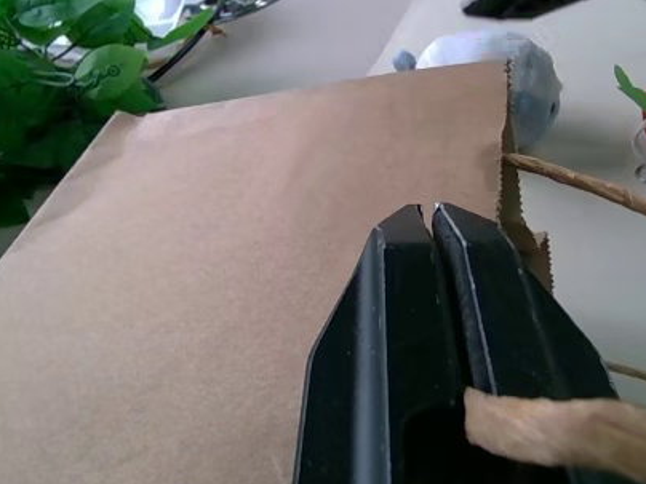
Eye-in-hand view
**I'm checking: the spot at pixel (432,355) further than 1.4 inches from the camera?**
yes

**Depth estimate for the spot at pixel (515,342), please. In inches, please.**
2.5

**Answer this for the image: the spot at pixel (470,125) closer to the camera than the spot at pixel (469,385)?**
no

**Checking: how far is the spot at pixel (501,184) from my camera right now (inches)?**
5.4

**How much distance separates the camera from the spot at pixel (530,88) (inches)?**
11.8

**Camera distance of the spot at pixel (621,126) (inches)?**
13.2

